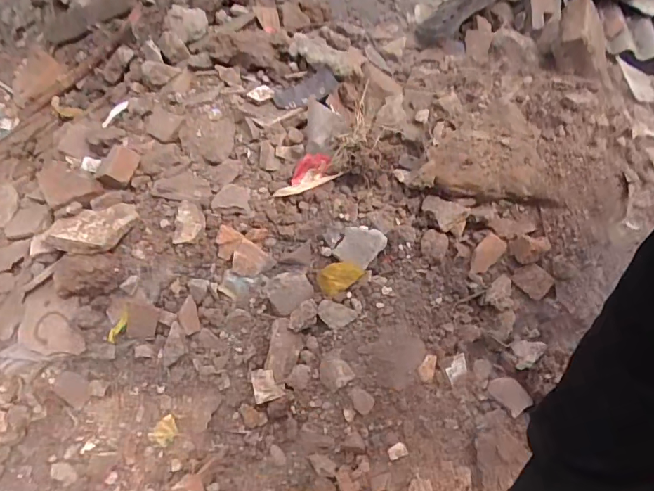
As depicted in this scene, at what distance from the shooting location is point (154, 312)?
726 millimetres

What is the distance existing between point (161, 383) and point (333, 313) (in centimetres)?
28.4

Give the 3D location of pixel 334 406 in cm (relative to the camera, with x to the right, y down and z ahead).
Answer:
(1.2, 24.7, 70.9)

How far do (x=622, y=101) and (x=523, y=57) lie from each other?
0.917 ft

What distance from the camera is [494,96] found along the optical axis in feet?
3.042

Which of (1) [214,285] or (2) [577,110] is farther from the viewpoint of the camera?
(2) [577,110]

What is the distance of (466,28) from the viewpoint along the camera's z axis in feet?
3.681

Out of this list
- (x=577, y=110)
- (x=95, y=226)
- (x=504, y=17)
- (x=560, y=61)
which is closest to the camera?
(x=95, y=226)

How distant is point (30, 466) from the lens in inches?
28.64

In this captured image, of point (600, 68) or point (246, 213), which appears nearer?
point (246, 213)

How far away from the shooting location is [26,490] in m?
0.715

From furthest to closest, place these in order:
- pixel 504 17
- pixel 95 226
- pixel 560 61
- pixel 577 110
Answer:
pixel 504 17, pixel 560 61, pixel 577 110, pixel 95 226

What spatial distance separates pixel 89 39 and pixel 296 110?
638mm

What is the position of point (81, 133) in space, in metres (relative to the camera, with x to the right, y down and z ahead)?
(-0.436, -0.200, 0.857)

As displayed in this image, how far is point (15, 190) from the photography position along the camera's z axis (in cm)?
90.0

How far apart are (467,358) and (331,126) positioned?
44.9 cm

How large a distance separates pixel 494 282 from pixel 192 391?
1.678 feet

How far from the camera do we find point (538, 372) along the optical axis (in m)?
0.705

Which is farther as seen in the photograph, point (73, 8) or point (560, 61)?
point (73, 8)

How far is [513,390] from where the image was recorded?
0.728 metres

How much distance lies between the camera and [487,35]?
112.9 cm

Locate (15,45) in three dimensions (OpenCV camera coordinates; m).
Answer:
(-0.815, -0.526, 1.276)

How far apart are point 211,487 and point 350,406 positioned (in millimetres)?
241
